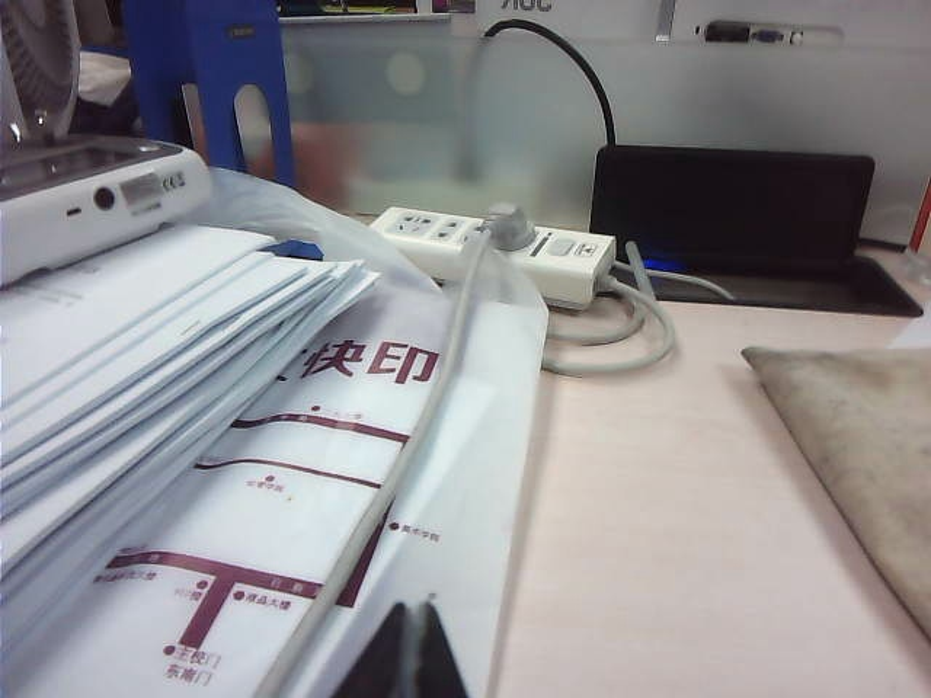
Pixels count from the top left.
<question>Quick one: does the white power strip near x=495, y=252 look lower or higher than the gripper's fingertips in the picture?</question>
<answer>higher</answer>
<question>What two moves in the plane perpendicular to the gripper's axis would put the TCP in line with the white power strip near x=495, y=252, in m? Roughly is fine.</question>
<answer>0.02 right, 0.09 down</answer>
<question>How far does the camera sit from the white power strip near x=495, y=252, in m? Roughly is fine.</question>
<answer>0.47</answer>
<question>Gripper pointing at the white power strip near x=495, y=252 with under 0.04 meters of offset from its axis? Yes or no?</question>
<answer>no</answer>
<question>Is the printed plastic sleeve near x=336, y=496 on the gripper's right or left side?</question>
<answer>left</answer>
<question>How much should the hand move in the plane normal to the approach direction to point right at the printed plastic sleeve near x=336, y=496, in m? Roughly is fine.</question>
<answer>0.05 left, 0.11 down</answer>
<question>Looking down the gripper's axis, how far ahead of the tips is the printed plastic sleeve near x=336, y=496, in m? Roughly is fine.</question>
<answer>0.15</answer>
